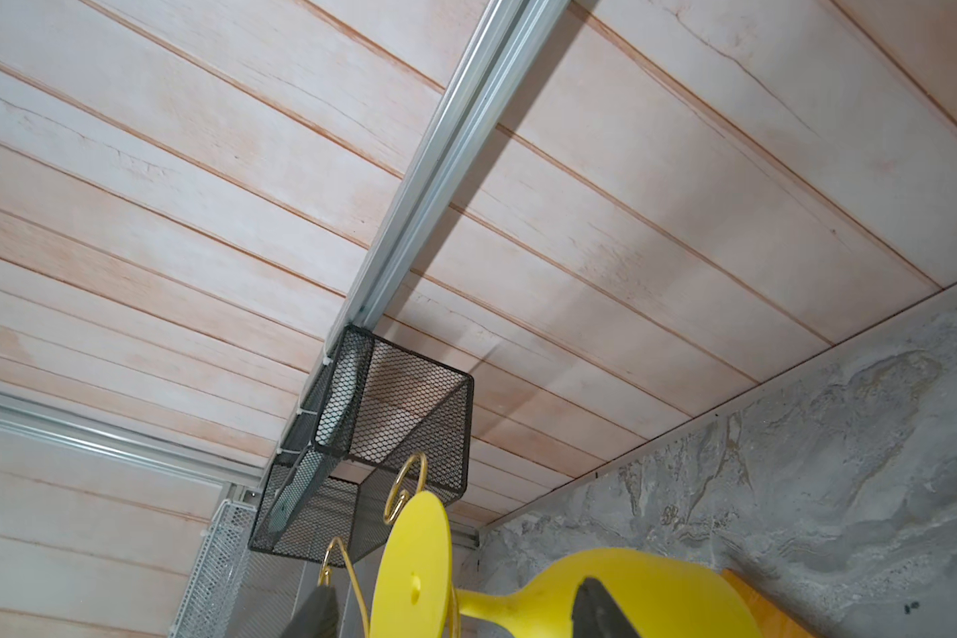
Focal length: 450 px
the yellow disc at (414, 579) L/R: left
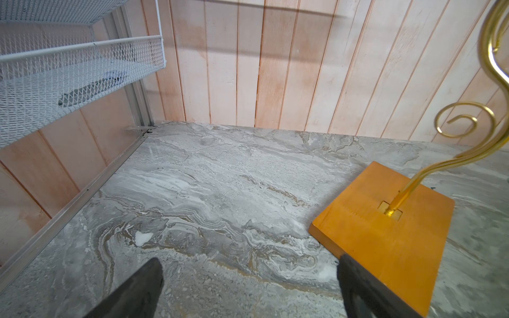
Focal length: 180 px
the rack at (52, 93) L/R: left
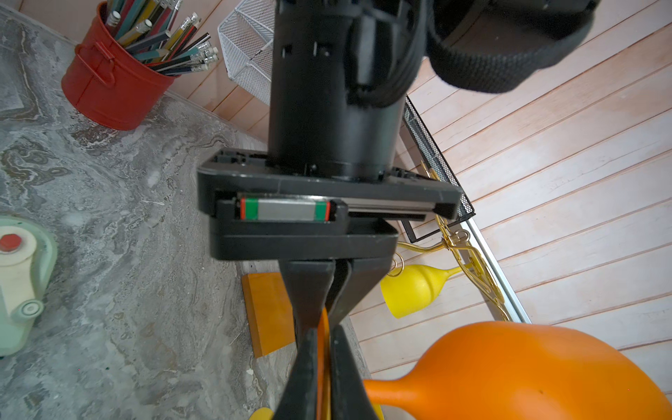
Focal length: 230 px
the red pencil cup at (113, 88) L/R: left
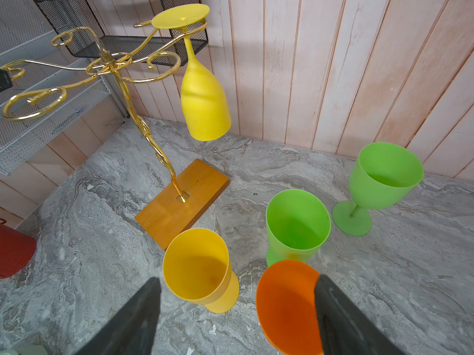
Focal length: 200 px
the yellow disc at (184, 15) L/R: left
